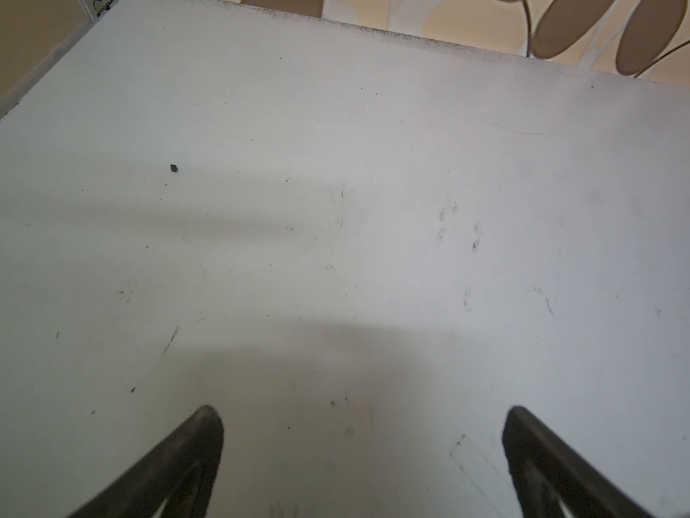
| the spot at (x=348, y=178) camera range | 21.0 cm |
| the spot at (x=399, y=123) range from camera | 25.0 cm |
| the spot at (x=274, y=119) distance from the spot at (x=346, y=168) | 7.3 cm |
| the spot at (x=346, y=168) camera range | 21.5 cm |
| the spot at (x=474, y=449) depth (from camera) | 13.2 cm |
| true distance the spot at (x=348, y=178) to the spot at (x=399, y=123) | 8.2 cm |
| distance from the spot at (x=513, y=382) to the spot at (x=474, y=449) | 4.0 cm |
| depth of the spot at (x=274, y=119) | 23.4 cm |
